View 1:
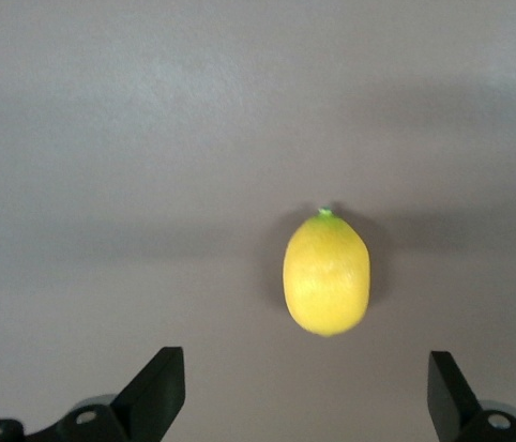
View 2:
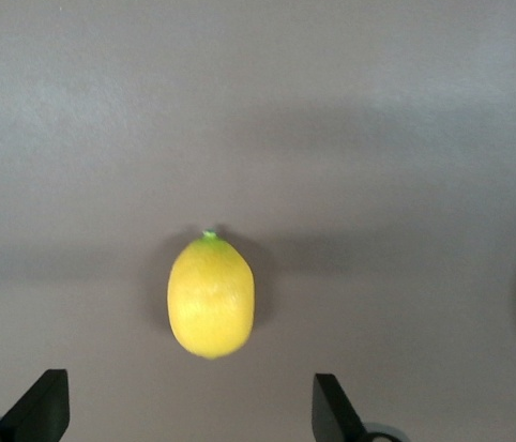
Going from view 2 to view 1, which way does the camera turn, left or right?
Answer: Left
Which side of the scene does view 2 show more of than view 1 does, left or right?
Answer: Right
